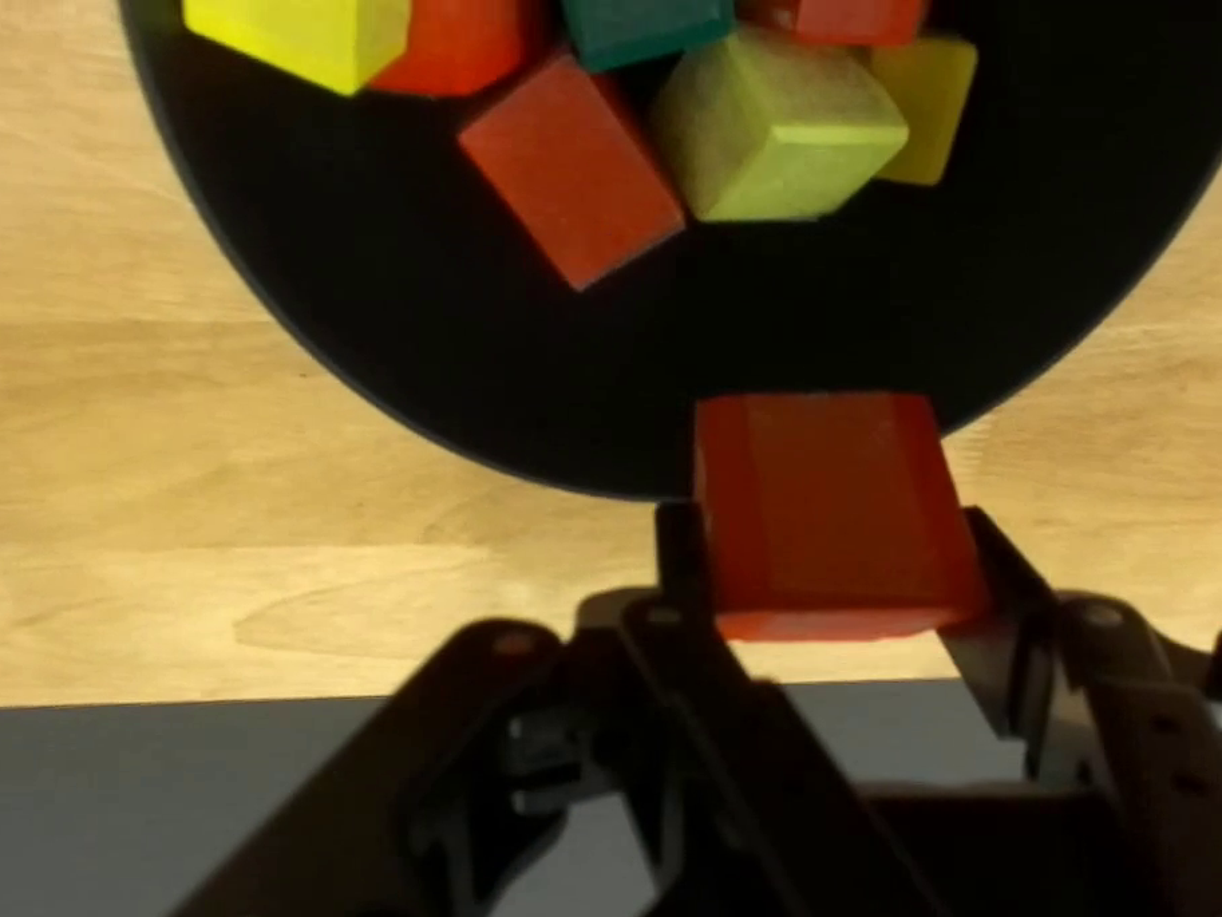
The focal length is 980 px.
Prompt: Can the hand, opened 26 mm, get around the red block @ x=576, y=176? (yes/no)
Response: no

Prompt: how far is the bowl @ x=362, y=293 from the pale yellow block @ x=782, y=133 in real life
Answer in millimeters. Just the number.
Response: 78

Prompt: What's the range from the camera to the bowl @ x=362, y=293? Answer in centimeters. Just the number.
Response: 17.4

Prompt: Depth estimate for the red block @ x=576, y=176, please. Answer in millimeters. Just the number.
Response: 180

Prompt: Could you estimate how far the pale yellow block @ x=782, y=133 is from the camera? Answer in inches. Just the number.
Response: 6.6

